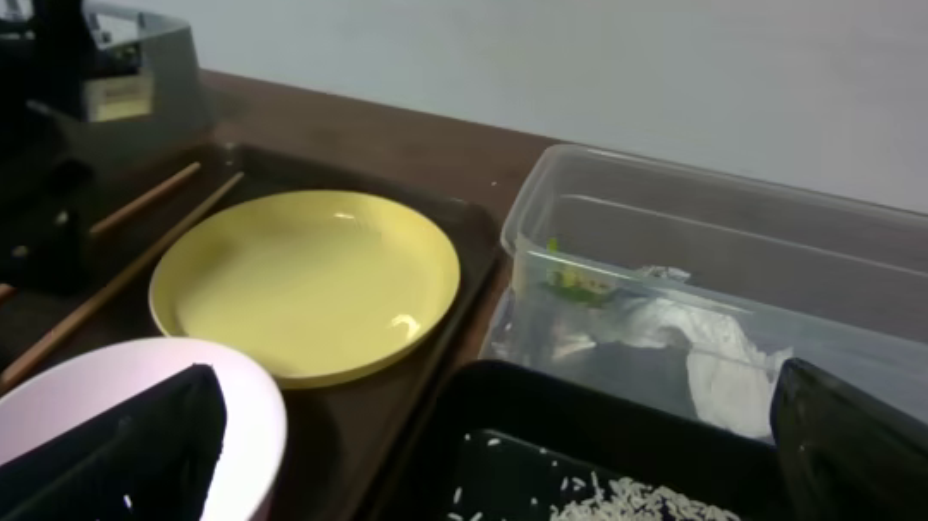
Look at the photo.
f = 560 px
**Question:** vertical offset of the black tray at [562, 432] from the tool axis in the gripper frame?
[A] up: 14.0 centimeters
[B] down: 14.0 centimeters
**Answer:** [B]

**Question:** Tell me the sideways distance I'd have to cover to line up with the plate at [310, 279].
[A] left: 11.8 centimeters
[B] right: 11.8 centimeters
**Answer:** [A]

**Question:** Please find the distance between the white bowl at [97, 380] and the gripper's fingertips.
[A] 22.5 centimeters
[B] 13.9 centimeters
**Answer:** [A]

**Question:** How far should the end effector advance along its axis to be level with the plate at [310, 279]?
[A] 5.1 centimeters
[B] 24.3 centimeters
[C] 11.1 centimeters
[D] 2.3 centimeters
**Answer:** [B]

**Question:** In gripper-forward terms, how far away is the black tray at [562, 432] from the tips?
[A] 13.0 centimeters
[B] 27.2 centimeters
**Answer:** [A]

**Question:** How far is the black tray at [562, 432] displaced sideways from the gripper fingers?
[A] right: 3.6 centimeters
[B] left: 3.6 centimeters
**Answer:** [A]

